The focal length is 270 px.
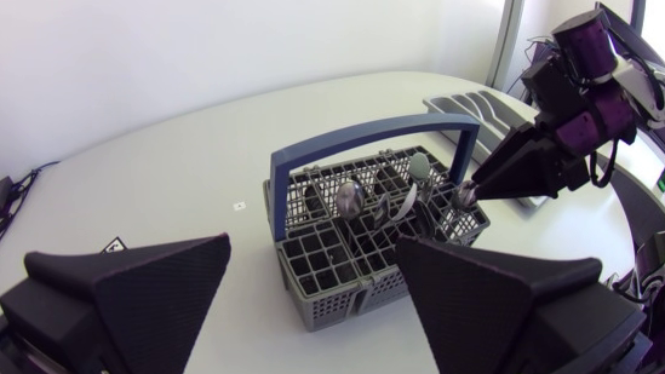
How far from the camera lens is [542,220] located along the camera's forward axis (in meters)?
0.420

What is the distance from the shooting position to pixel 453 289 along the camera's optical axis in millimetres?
70

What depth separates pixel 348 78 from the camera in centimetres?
79.9

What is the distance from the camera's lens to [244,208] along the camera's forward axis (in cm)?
41.9

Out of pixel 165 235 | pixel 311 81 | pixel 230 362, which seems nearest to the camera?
pixel 230 362

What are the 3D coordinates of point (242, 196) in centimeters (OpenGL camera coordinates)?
(-14.8, -1.7, -43.7)

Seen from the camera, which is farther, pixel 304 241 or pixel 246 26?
pixel 246 26

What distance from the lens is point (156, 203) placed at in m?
0.410

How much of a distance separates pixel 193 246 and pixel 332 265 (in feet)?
0.555

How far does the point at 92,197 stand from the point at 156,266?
56.1cm

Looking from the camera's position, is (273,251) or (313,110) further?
(313,110)

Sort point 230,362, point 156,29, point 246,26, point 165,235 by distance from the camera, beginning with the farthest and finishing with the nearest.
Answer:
point 246,26, point 156,29, point 165,235, point 230,362

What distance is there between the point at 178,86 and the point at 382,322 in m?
0.676

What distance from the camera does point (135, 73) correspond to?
0.494 m

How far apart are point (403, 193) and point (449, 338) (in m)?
0.240

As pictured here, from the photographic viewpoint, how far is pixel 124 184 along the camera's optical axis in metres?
0.435

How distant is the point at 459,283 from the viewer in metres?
0.067

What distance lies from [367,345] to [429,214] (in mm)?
167

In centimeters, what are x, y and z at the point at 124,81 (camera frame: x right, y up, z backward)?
(-50.3, 25.2, -48.9)

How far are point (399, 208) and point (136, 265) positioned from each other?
26.0 cm

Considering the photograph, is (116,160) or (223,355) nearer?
(223,355)

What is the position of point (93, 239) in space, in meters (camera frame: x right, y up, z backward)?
(-0.412, -0.099, -0.338)

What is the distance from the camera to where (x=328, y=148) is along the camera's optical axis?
0.195m
